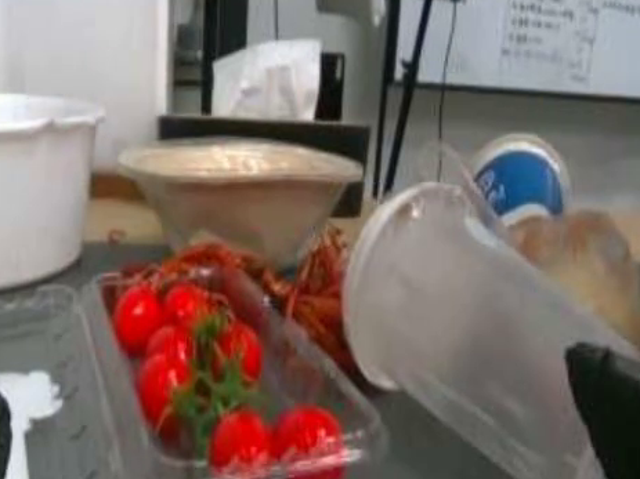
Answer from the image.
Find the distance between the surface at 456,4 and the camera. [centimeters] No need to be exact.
about 264 cm
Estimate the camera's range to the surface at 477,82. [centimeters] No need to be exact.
about 274 cm
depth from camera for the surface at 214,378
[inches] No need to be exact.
about 12 in
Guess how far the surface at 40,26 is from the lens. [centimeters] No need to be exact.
about 72 cm
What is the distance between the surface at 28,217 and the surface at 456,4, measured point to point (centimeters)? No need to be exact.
about 240 cm
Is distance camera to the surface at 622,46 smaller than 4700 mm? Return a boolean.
true
